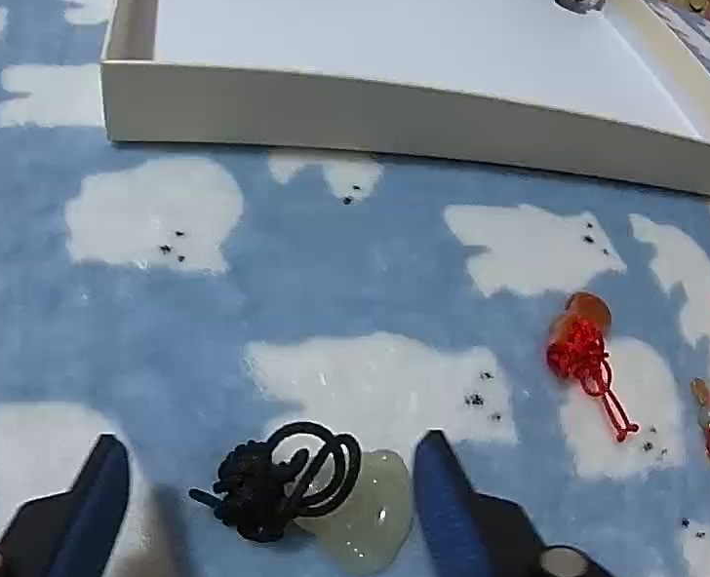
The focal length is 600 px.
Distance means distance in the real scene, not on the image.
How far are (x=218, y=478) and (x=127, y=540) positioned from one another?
0.027 meters

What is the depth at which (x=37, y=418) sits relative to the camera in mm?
134

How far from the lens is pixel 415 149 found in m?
0.222

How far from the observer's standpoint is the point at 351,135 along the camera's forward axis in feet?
0.694

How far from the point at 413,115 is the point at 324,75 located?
3.8cm

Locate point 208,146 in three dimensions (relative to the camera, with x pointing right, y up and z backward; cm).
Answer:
(-5.1, 5.1, -20.6)

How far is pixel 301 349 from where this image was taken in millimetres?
167

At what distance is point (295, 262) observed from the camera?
0.185m

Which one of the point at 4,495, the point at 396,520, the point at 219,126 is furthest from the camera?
the point at 219,126

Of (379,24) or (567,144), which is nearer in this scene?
(567,144)

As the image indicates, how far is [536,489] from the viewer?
160 millimetres

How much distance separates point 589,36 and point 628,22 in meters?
0.047

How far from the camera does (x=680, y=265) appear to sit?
240mm

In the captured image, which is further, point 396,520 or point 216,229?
point 216,229

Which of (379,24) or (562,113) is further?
(379,24)

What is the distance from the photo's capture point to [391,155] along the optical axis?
0.226 meters

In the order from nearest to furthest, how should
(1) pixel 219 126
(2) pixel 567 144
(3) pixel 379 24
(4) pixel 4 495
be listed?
(4) pixel 4 495 → (1) pixel 219 126 → (2) pixel 567 144 → (3) pixel 379 24

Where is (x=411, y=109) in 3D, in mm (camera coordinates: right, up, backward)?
(21, 63, -206)

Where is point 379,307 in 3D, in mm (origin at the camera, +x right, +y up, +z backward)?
(8, -6, -183)

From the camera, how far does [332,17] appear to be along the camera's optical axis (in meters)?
0.278

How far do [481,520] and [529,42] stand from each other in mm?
301

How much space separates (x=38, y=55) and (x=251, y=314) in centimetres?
15.2

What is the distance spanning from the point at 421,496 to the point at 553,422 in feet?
0.257
